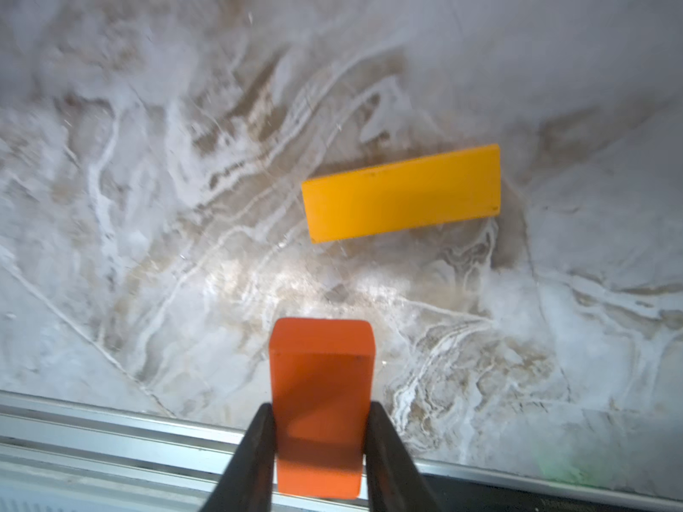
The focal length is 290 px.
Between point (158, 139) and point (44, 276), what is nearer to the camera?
point (158, 139)

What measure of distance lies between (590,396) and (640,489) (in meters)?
0.077

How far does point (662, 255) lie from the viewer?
15.7 centimetres

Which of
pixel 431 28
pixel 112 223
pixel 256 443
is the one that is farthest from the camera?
pixel 112 223

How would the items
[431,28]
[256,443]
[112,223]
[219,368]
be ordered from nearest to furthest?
[256,443], [431,28], [112,223], [219,368]

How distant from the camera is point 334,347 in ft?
0.257

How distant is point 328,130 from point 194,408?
7.53 inches

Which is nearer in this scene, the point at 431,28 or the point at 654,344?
the point at 431,28

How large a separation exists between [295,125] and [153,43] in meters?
0.079

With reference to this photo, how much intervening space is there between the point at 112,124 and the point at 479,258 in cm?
20.8

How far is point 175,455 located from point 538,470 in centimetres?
25.0

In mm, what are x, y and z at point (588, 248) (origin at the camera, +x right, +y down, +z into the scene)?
(126, -3, 157)

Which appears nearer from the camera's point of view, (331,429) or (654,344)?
(331,429)

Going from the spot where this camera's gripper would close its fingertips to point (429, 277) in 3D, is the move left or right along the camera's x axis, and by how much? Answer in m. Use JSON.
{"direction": "right", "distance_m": 0.055}

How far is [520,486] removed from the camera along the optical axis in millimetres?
200

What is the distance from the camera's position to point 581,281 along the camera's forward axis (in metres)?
0.162

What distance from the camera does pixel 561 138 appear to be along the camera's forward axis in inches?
5.64

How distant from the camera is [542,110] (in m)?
0.140

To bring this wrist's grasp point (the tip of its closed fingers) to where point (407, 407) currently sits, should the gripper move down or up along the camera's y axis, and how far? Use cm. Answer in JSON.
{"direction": "down", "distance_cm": 4.0}

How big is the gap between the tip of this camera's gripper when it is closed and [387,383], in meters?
0.097

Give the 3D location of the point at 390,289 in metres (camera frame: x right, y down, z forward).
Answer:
(0.027, 0.018, 0.166)

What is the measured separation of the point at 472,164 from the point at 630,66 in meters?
0.079

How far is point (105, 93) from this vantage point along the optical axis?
5.53 inches

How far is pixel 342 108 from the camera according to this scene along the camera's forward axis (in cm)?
14.1

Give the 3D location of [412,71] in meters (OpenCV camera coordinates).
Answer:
(0.033, -0.081, 0.136)

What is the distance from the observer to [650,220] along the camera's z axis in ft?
0.500

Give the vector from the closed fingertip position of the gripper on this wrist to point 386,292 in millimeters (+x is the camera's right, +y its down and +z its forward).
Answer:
(31, -31, 71)
